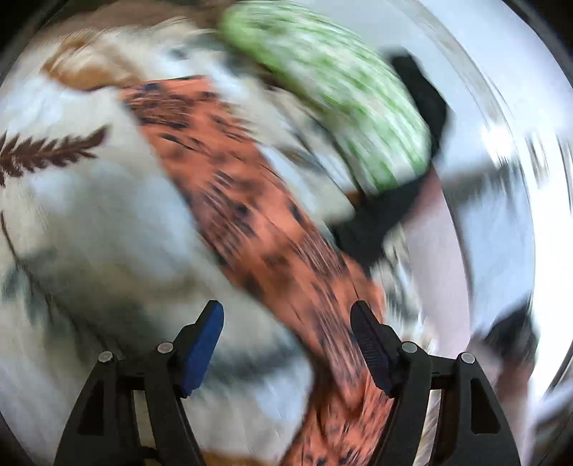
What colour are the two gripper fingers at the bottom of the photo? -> Black
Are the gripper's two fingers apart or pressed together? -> Apart
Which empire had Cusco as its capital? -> The Inca Empire
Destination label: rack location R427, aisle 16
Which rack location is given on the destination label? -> The rack location is R427.
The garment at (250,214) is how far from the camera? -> The camera is 15.4 cm from the garment at (250,214).
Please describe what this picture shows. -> A two-fingered gripper is held over a surface covered in pale leaf-patterned fabric, with a long rust-coloured cloth lying across it and a green-and-white patterned bundle and some black material beyond.
